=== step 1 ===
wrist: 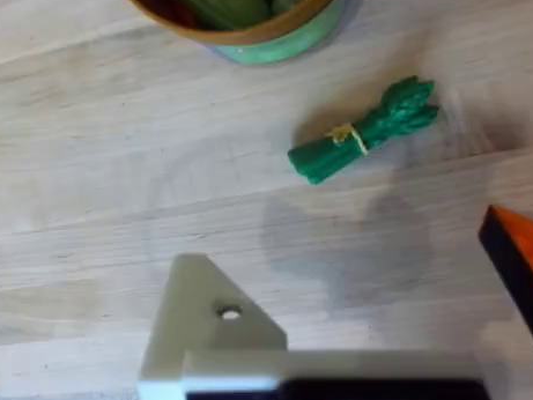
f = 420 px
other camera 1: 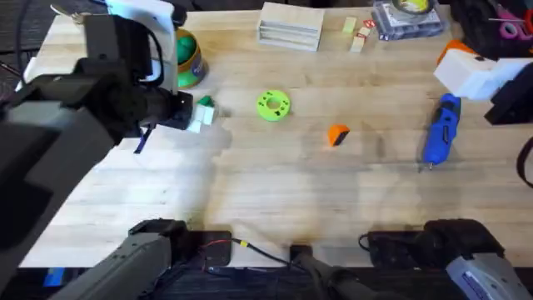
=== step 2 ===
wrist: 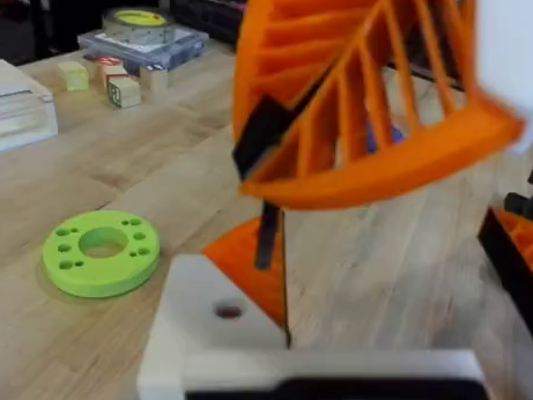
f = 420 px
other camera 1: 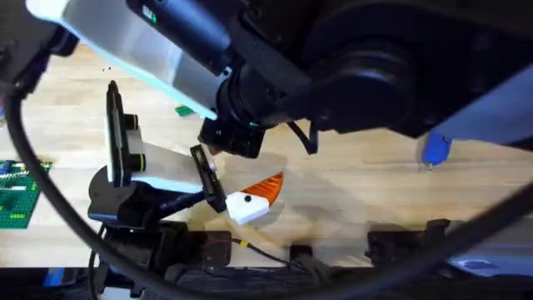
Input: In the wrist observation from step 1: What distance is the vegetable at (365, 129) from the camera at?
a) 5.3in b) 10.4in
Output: b)
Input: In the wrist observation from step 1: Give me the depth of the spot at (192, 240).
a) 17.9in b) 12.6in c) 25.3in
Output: b)
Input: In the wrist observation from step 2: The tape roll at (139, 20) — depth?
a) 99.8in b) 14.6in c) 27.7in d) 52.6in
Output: c)
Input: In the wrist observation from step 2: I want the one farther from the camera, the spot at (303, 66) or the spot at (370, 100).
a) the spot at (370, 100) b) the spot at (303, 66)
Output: b)
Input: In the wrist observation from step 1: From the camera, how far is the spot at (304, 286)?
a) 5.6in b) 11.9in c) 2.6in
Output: b)
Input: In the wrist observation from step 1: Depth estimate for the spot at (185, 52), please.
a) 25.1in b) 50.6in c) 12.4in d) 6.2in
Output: c)
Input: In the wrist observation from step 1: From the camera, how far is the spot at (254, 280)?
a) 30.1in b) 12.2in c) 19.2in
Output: b)
